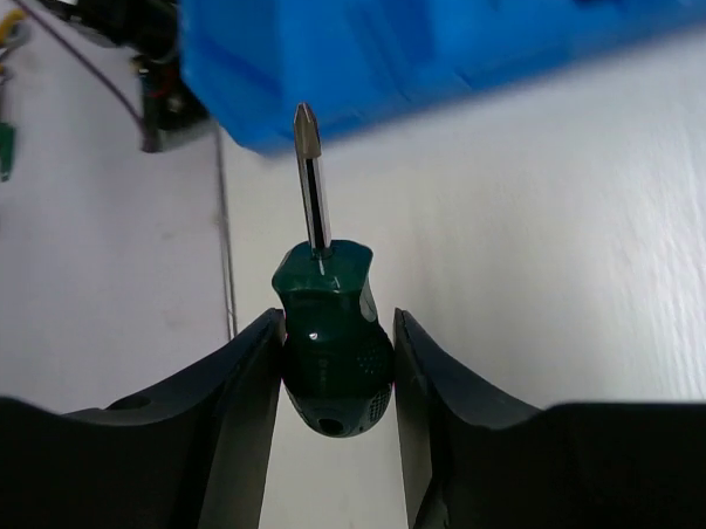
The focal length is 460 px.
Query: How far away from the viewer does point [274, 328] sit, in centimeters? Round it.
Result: 12 cm
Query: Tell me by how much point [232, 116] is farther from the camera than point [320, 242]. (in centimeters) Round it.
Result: 26 cm
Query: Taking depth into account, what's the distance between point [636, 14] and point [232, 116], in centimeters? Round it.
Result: 29 cm
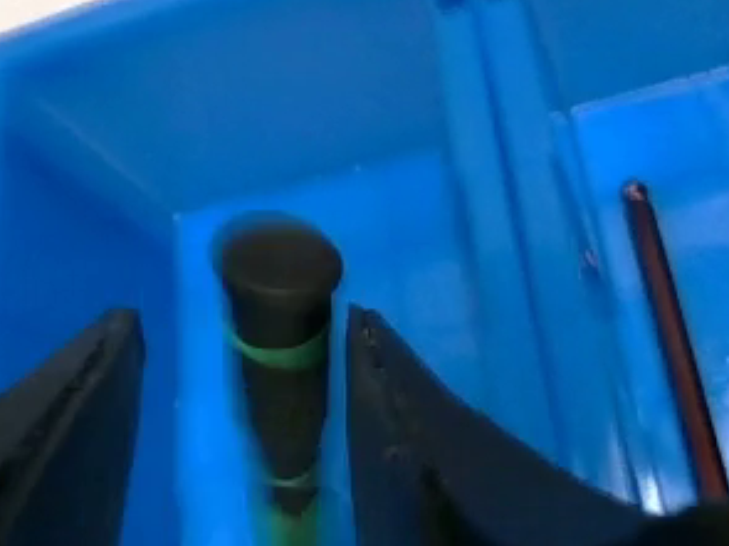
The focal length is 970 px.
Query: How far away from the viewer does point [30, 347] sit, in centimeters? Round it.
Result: 27 cm
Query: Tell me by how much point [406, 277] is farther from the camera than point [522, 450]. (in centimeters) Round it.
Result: 24 cm
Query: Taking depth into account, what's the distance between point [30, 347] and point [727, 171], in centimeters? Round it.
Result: 22 cm
